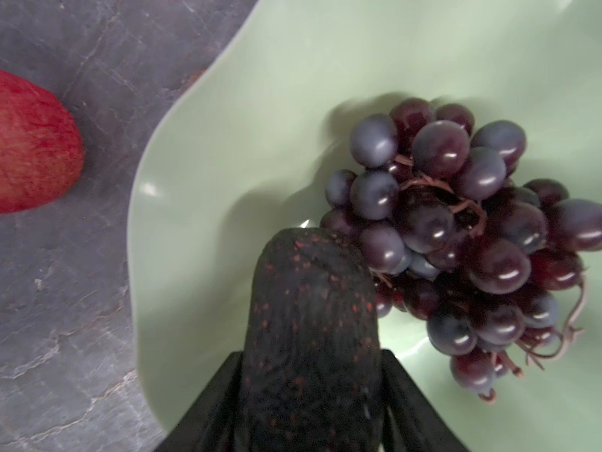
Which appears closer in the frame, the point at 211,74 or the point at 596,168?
the point at 211,74

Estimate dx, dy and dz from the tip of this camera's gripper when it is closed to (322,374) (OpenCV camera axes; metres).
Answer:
(0.005, -0.014, -0.029)

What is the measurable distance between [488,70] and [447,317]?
0.303 ft

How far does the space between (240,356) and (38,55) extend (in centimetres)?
15.9

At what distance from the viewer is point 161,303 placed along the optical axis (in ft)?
0.259

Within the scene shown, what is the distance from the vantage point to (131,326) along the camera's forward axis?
0.488 feet

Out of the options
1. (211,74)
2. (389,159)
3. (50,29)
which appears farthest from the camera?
(50,29)

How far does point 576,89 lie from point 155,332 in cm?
16.7

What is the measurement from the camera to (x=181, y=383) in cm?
9.2

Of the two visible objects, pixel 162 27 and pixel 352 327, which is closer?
pixel 352 327

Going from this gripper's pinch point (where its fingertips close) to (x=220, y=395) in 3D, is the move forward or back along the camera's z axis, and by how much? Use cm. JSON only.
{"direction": "back", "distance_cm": 2.2}

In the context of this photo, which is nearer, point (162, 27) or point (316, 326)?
point (316, 326)

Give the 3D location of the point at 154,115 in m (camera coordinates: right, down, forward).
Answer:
(-0.073, -0.052, 0.127)

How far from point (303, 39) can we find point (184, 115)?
0.040m

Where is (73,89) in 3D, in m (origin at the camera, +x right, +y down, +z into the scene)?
(-0.110, -0.062, 0.123)

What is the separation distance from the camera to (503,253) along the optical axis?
0.085m

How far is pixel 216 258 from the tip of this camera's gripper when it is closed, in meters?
0.050

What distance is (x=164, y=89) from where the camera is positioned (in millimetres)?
125

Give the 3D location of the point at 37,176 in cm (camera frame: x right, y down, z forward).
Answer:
(-10.5, -1.8, 10.2)

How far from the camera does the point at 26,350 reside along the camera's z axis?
0.145 metres

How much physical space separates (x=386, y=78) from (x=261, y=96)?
50mm

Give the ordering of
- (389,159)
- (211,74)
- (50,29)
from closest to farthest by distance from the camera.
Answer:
(211,74)
(389,159)
(50,29)

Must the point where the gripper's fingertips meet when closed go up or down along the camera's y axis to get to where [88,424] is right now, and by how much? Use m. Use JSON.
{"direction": "down", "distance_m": 0.062}

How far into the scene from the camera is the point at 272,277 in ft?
0.247

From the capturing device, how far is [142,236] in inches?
2.99

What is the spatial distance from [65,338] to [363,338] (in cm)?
17.0

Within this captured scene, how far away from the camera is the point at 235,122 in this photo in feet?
0.248
